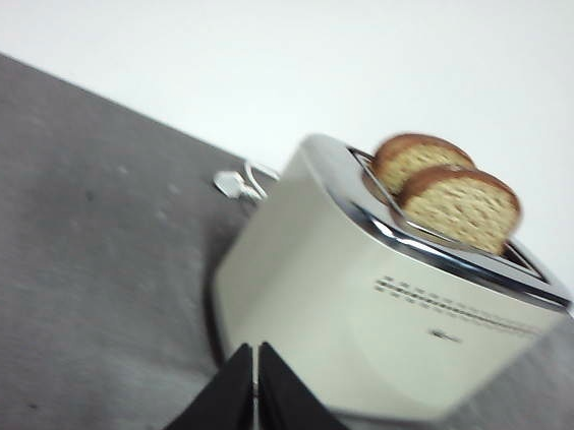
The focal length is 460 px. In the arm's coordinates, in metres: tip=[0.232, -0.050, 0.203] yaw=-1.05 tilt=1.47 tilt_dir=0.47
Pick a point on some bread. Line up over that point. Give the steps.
Bread: at (405, 155)
Spot straight below the gripper: below the picture
Error right in the picture ≈ 0.114 m
Error up in the picture ≈ 0.262 m
Picture right, in the arm's axes = (cos(yaw), sin(yaw)) = (cos(-1.05), sin(-1.05)) = (0.498, -0.867)
Picture up, in the arm's axes = (-sin(yaw), cos(yaw)) = (0.867, 0.498)
Move = error right · picture right + error up · picture up = 0.114 · (0.498, -0.867) + 0.262 · (0.867, 0.498) = (0.284, 0.032) m
Goal = tip + move = (0.232, -0.050) + (0.284, 0.032) = (0.516, -0.018) m
Distance to move = √(0.284² + 0.032²) = 0.286 m
Lined up to begin with (within 0.02 m)? 0.286 ≥ 0.02, so no
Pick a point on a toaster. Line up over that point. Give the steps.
Toaster: at (394, 317)
Spot straight below the gripper: below the picture
Error right in the picture ≈ 0.133 m
Error up in the picture ≈ 0.165 m
Picture right, in the arm's axes = (cos(yaw), sin(yaw)) = (cos(-1.05), sin(-1.05)) = (0.498, -0.867)
Picture up, in the arm's axes = (-sin(yaw), cos(yaw)) = (0.867, 0.498)
Move = error right · picture right + error up · picture up = 0.133 · (0.498, -0.867) + 0.165 · (0.867, 0.498) = (0.209, -0.033) m
Goal = tip + move = (0.232, -0.050) + (0.209, -0.033) = (0.441, -0.083) m
Distance to move = √(0.209² + (-0.033)²) = 0.212 m
Lined up to begin with (within 0.02 m)? 0.212 ≥ 0.02, so no
